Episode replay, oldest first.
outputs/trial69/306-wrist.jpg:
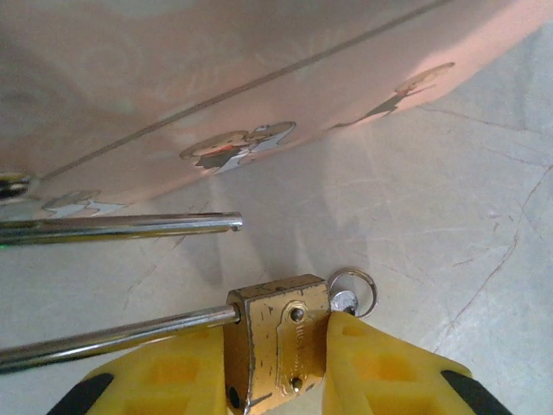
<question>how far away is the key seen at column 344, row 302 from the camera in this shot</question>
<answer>103 millimeters</answer>
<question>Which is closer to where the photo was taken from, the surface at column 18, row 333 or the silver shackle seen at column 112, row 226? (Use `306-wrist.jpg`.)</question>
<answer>the silver shackle seen at column 112, row 226</answer>
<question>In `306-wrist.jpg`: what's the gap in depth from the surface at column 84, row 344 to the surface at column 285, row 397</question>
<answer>21 millimeters</answer>
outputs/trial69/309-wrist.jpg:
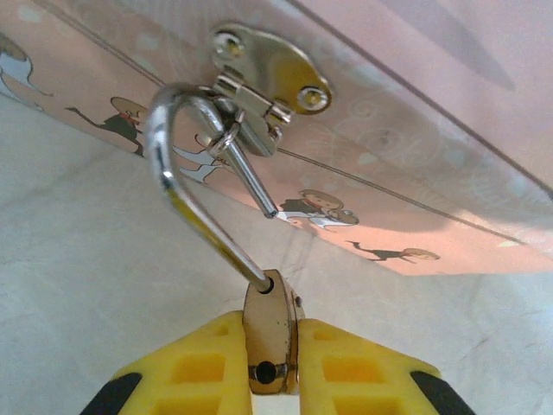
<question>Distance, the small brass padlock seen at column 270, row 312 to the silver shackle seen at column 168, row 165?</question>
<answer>49 millimeters</answer>
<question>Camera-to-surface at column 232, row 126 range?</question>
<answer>69 millimeters</answer>
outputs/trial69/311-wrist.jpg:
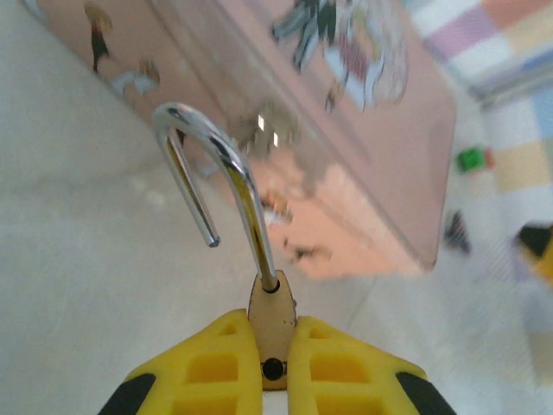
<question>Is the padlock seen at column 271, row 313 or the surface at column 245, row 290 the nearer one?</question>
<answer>the padlock seen at column 271, row 313</answer>
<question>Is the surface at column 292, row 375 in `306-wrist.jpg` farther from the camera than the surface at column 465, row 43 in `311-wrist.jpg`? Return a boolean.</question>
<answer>false</answer>
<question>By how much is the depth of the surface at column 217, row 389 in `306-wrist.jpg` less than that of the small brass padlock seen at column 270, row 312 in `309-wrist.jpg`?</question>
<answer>22 millimeters</answer>
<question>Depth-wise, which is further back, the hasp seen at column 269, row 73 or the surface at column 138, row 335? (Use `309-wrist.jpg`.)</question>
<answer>the surface at column 138, row 335</answer>
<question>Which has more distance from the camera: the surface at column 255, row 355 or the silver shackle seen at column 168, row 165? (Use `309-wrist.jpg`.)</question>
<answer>the surface at column 255, row 355</answer>
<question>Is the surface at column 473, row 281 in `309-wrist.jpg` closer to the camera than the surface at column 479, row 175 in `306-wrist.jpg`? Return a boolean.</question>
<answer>false</answer>
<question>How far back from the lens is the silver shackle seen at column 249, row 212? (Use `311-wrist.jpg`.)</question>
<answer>76 millimeters</answer>
